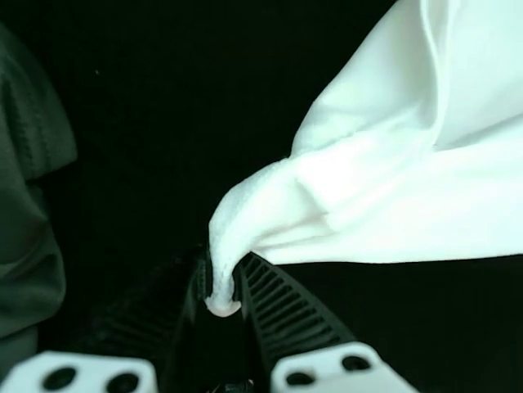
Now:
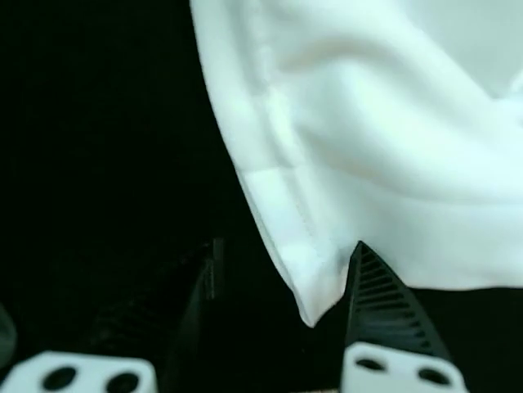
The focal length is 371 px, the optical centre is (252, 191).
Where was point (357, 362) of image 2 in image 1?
on the gripper
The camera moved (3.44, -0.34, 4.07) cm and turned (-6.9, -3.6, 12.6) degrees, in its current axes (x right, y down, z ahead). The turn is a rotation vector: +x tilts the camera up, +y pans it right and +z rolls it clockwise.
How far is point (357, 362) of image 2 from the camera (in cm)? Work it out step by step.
Same point in image 1: it moves with the camera, so can't triangulate
Depth ≈ 7.6 cm
